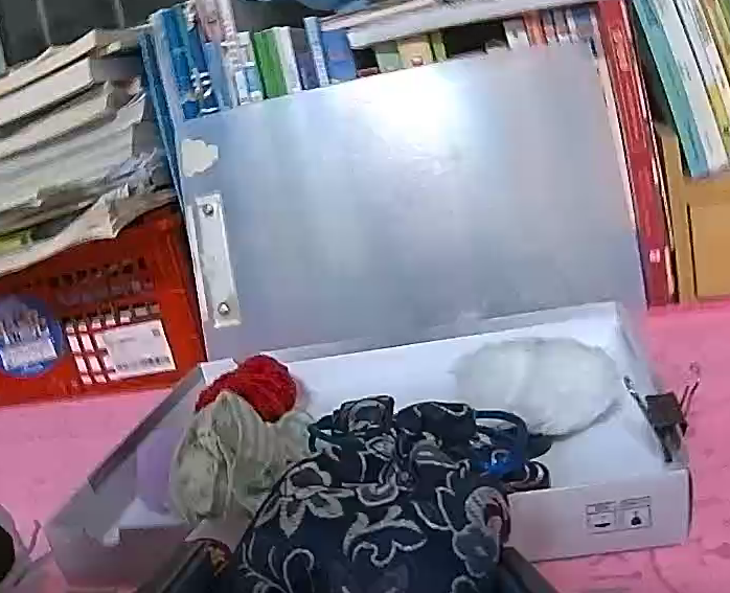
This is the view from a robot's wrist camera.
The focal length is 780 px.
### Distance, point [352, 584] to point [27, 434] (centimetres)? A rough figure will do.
55 centimeters

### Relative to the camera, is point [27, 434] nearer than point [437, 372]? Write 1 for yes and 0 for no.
0

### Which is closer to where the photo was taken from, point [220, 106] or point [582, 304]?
Point [582, 304]

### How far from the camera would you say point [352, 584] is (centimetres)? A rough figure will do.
12 centimeters

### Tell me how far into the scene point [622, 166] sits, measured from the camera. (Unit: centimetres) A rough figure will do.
53 centimeters

